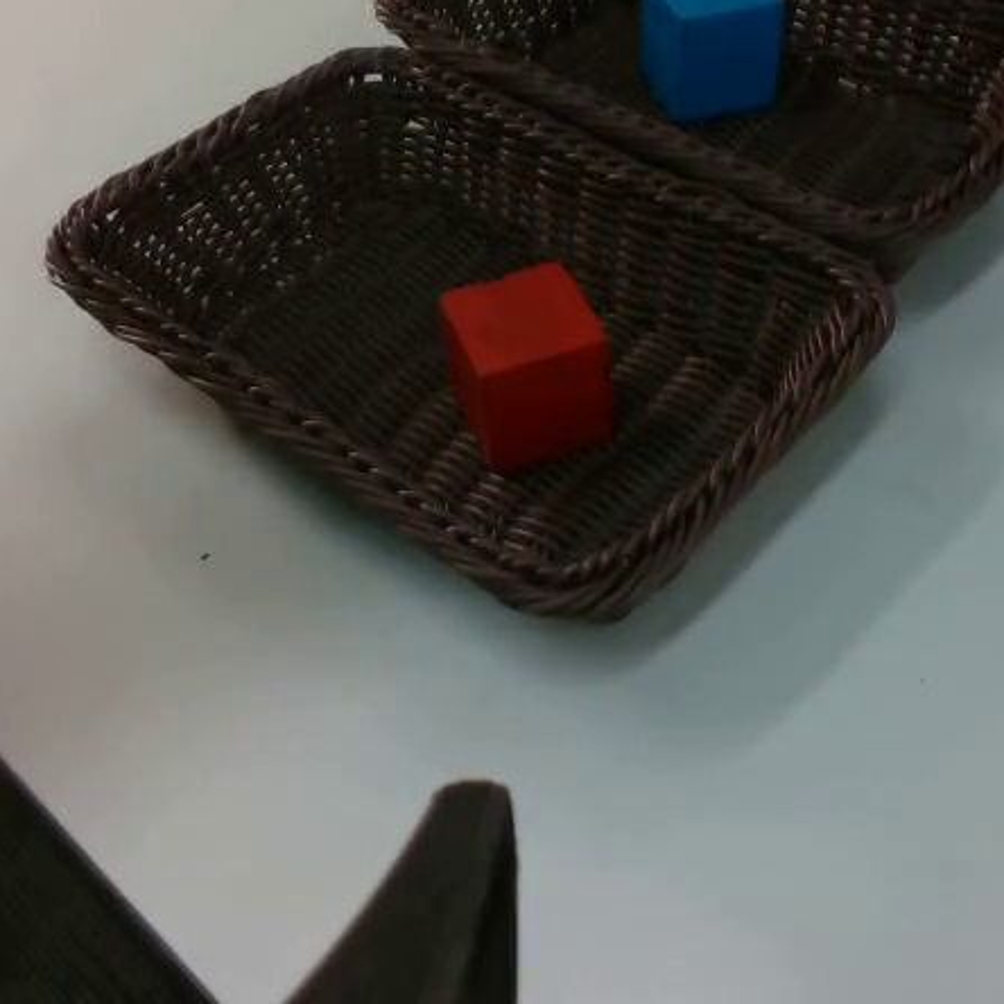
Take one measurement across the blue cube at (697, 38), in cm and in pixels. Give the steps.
Actual span ≈ 6.5 cm
Opposite edges: (643, 38), (783, 38)
Apparent span = 783 − 643 = 140 px
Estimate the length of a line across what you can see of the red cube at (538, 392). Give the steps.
Actual span ≈ 6.7 cm
Opposite edges: (503, 279), (558, 454)
Apparent span = √((558 − 503)² + (454 − 279)²) = 183 px
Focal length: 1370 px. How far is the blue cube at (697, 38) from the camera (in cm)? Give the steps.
Distance = focal length × actual span ÷ apparent span = 1370 × 6.5 ÷ 140 = 63.6 cm
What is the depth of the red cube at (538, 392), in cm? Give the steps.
Distance = focal length × actual span ÷ apparent span = 1370 × 6.7 ÷ 183 = 50.2 cm
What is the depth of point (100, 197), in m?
0.546
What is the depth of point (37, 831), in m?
0.441
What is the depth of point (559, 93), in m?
0.570
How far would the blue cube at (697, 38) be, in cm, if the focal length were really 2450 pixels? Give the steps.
Distance = focal length × actual span ÷ apparent span = 2450 × 6.5 ÷ 140 = 113.8 cm
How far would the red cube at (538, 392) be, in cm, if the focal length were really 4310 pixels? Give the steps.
Distance = focal length × actual span ÷ apparent span = 4310 × 6.7 ÷ 183 = 157.8 cm
